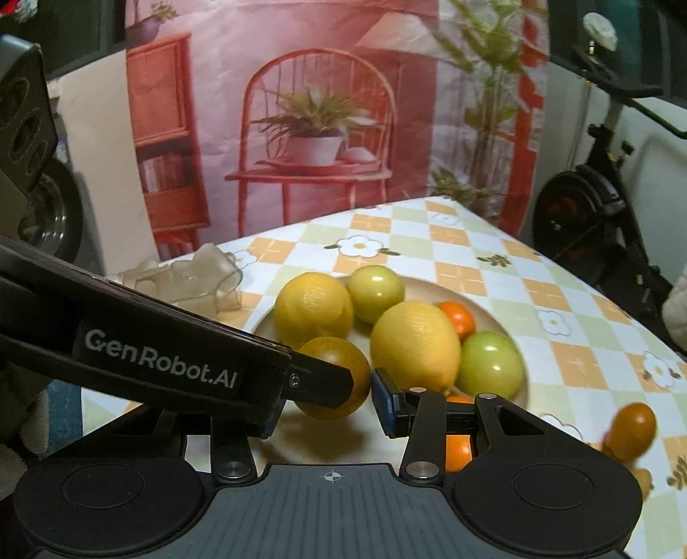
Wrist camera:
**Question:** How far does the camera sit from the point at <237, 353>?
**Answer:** approximately 6.8 centimetres

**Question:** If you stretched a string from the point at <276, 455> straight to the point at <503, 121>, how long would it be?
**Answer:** approximately 101.3 centimetres

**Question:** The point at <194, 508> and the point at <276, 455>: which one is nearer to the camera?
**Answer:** the point at <194, 508>

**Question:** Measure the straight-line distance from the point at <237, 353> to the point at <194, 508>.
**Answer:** approximately 3.5 centimetres

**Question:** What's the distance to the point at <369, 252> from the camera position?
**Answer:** approximately 36.8 centimetres

